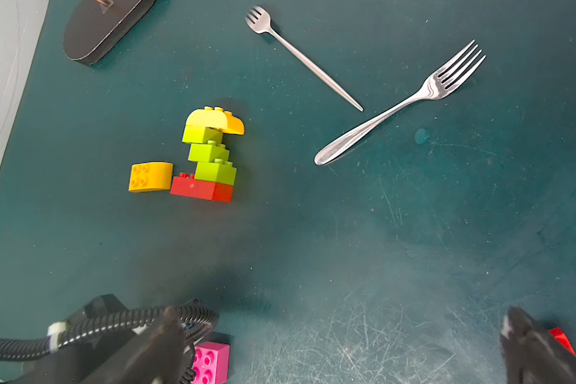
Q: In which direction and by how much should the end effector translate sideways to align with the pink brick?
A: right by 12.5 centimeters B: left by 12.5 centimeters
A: B
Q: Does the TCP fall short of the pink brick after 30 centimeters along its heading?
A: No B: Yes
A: A
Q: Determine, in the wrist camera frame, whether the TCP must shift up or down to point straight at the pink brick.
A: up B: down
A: B
